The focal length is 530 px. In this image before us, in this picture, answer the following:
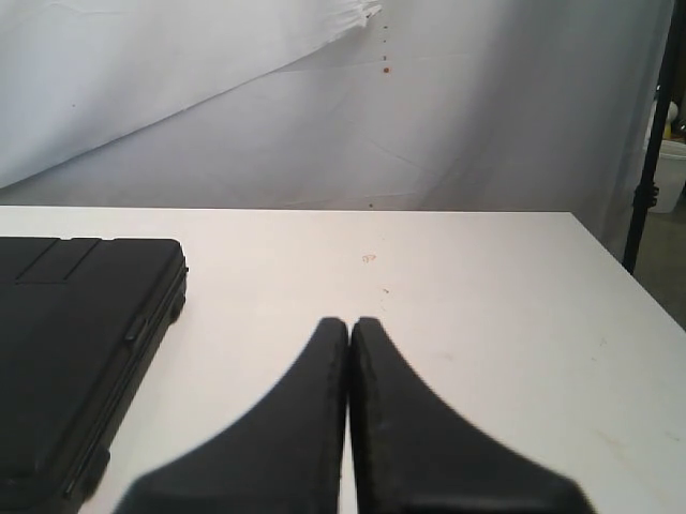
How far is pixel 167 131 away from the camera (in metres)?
0.953

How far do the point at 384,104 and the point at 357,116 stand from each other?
0.172 feet

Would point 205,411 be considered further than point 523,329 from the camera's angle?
No

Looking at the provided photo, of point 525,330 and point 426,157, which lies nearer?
point 525,330

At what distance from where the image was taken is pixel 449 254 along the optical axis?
61.8 cm

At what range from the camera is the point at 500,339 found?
0.478 meters

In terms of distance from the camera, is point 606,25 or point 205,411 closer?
point 205,411

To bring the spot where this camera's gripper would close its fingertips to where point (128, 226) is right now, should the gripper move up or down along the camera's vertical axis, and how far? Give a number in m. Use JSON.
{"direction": "up", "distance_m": 0.045}

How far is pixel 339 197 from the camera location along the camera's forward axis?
3.385ft

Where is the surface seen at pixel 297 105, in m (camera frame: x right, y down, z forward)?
(-0.080, -0.234, 0.948)

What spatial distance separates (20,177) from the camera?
967mm

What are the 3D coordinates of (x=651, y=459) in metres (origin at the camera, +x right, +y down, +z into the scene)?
(0.211, 0.153, 0.364)

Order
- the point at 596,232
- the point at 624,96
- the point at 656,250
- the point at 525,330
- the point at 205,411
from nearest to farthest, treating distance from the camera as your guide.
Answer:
the point at 205,411 < the point at 525,330 < the point at 624,96 < the point at 596,232 < the point at 656,250

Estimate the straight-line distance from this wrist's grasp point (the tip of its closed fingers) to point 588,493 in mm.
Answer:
299

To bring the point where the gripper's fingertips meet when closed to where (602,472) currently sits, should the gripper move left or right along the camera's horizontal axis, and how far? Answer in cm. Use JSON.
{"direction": "right", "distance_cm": 17.2}

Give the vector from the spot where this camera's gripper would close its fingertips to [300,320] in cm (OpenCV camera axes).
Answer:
(-4.0, 4.6, 37.5)

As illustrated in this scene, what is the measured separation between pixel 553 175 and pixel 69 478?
965mm

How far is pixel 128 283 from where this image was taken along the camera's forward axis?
430 millimetres

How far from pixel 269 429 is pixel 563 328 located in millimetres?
482

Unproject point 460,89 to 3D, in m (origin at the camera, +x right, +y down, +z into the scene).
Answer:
(0.213, -0.263, 0.952)

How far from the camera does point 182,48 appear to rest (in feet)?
2.933

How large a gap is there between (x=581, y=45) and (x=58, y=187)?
974 mm

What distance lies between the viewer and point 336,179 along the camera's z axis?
3.329ft

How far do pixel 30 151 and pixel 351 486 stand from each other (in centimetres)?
88.1

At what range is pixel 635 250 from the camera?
0.989 meters

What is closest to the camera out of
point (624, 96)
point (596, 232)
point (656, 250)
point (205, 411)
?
point (205, 411)

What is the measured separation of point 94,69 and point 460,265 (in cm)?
69.9
